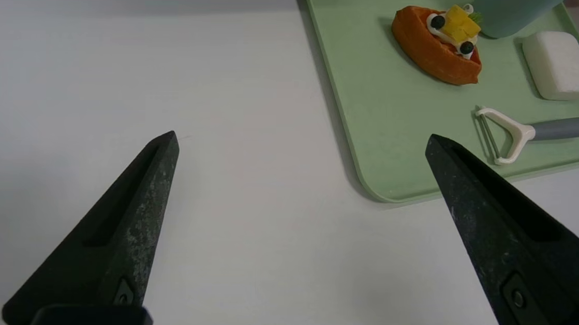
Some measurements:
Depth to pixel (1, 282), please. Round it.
It's 22 centimetres away.
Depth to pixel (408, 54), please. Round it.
It's 37 centimetres away.
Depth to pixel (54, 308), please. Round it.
It's 6 centimetres away.
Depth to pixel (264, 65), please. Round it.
It's 33 centimetres away.
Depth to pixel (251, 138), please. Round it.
It's 30 centimetres away.
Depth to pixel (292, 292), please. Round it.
It's 27 centimetres away.
